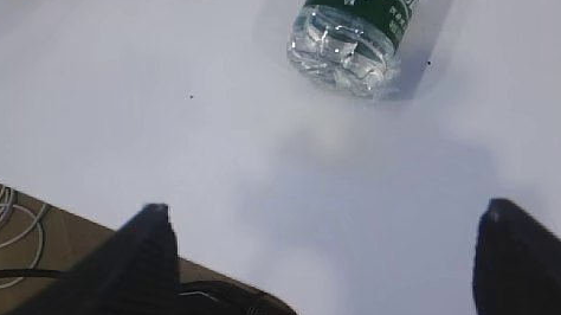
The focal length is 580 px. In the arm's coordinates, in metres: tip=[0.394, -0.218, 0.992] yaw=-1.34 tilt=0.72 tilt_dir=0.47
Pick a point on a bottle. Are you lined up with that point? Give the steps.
Bottle: at (350, 26)
Spot straight below the gripper: (392, 240)
Error right in the image ~ -0.015 m
Error up in the image ~ 0.110 m
Image right, in the arm's axes = (cos(yaw), sin(yaw)) = (cos(-1.34), sin(-1.34)) = (0.229, -0.973)
Image up, in the arm's axes = (-sin(yaw), cos(yaw)) = (0.973, 0.229)
Move = error right * image right + error up * image up = -0.015 * (0.229, -0.973) + 0.110 * (0.973, 0.229) = (0.104, 0.040) m
Target = tip + move = (0.394, -0.218) + (0.104, 0.040) = (0.498, -0.178) m
Length of the move = sqrt(0.104**2 + 0.040**2) = 0.111 m
Lined up (within 0.02 m)? 0.111 >= 0.02, so no
